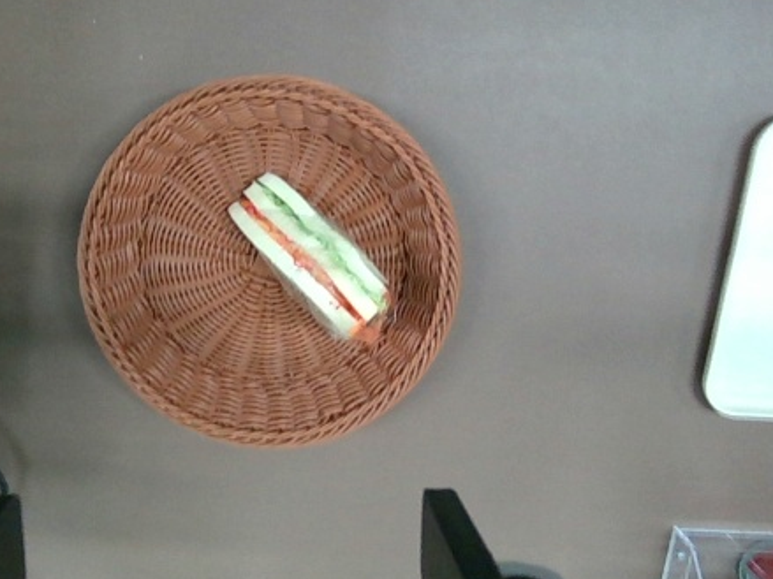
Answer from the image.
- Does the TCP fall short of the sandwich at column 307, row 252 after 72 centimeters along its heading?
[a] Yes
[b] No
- b
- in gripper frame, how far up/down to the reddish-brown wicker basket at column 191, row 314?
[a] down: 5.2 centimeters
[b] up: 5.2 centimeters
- a
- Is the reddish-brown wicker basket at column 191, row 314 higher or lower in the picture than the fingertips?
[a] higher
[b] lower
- a
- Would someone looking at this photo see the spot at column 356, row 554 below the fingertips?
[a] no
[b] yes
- b
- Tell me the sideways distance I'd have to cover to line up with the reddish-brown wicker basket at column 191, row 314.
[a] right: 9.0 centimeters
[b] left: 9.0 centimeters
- b
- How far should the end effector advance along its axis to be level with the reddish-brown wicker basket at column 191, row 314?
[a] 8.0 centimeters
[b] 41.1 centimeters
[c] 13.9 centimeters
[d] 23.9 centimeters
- b
